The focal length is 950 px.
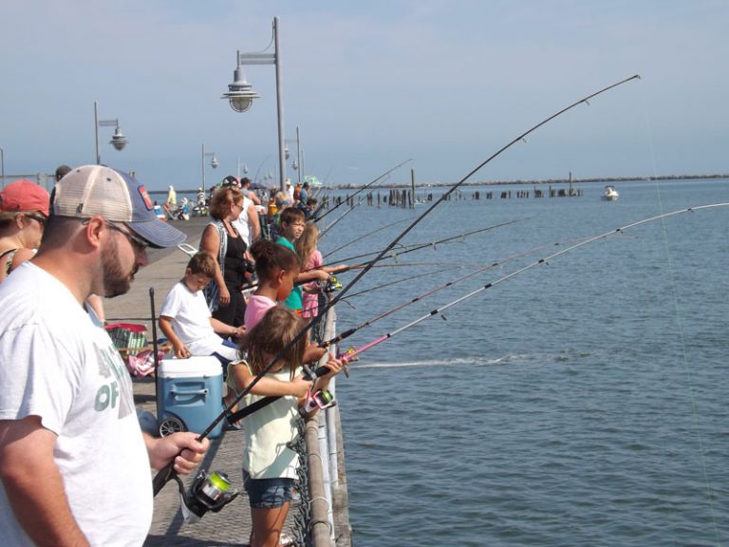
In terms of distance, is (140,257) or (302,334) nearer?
(140,257)

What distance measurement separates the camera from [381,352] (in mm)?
17375

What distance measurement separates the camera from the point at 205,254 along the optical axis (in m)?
6.39

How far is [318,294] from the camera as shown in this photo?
9.27 meters

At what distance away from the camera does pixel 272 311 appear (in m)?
4.09

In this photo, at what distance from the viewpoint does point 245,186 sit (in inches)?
650

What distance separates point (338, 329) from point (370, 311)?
307 centimetres

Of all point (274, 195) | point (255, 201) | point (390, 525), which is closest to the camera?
point (390, 525)

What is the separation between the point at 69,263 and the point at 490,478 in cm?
885

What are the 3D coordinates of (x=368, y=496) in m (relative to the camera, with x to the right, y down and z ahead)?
(0.04, 2.32, 9.93)

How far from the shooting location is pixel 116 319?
36.0ft

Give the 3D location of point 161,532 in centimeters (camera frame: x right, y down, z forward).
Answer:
(-102, 130, 481)

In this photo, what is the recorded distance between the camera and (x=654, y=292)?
1043 inches

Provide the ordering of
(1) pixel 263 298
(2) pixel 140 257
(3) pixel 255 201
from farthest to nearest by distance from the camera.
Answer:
1. (3) pixel 255 201
2. (1) pixel 263 298
3. (2) pixel 140 257

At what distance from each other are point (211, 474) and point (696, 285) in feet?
87.0

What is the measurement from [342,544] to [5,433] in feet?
12.2

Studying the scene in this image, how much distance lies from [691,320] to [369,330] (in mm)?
7439

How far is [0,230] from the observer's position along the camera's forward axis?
4.07 m

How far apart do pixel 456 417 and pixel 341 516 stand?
6745 mm

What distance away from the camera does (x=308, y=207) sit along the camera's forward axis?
67.0ft

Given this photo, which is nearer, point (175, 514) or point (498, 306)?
point (175, 514)

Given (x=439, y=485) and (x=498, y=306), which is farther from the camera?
(x=498, y=306)

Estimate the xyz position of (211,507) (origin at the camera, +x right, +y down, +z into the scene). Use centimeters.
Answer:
(-52, 79, 322)
